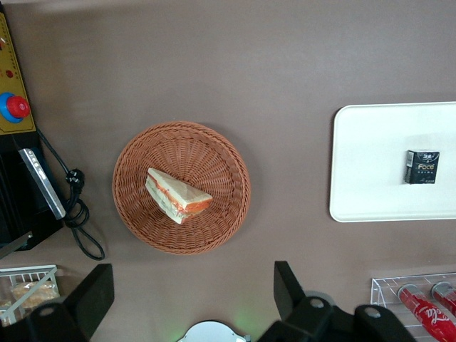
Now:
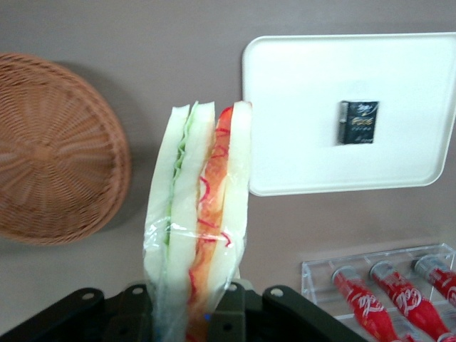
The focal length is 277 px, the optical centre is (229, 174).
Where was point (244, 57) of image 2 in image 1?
[335, 119]
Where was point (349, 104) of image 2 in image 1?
[415, 153]
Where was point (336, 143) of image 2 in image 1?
[403, 182]
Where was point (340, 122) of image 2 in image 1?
[406, 167]
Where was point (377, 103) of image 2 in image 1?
[438, 153]
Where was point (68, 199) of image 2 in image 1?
[196, 220]
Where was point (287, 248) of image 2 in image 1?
[359, 265]
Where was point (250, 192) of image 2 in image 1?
[333, 219]
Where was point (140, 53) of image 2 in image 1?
[259, 116]
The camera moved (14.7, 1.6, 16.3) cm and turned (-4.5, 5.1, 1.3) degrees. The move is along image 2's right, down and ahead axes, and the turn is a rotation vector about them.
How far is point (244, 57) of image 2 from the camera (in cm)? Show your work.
In image 1: (335, 119)
Lens distortion: small
With the camera's turn undone = (335, 119) rotated by (4.5, -5.1, -1.3) degrees = (308, 96)
Disparity in x = 308 - 244 = 64 px
Pixels from centre = 308 - 229 = 79 px
Depth = (focal length · move right - pixels from centre · move ahead) / disparity = (277 · 14.7 - 79 · 16.3) / 64 = (4071.9 - 1287.7) / 64 = 2784.2 / 64 = 43.5 cm
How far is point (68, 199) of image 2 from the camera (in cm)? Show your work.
In image 1: (196, 220)
Lens distortion: small
With the camera's turn undone = (196, 220) rotated by (4.5, -5.1, -1.3) degrees = (172, 199)
Disparity in x = 172 - 68 = 104 px
Pixels from centre = 172 - 229 = -57 px
Depth = (focal length · move right - pixels from centre · move ahead) / disparity = (277 · 14.7 - (-57) · 16.3) / 104 = (4071.9 - (-929.1)) / 104 = 5001 / 104 = 48.1 cm
